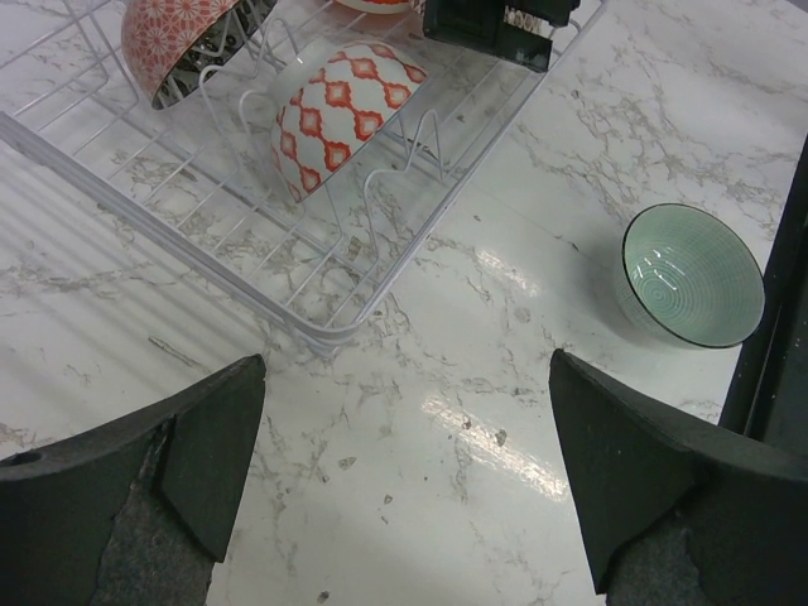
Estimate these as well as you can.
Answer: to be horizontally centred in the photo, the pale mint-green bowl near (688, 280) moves left.
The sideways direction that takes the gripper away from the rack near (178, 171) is right.
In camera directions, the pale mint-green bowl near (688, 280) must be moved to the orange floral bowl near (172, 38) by 35.2 centimetres to the left, 13.0 centimetres up and 11.3 centimetres back.
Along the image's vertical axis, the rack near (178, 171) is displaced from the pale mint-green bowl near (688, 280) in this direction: up.
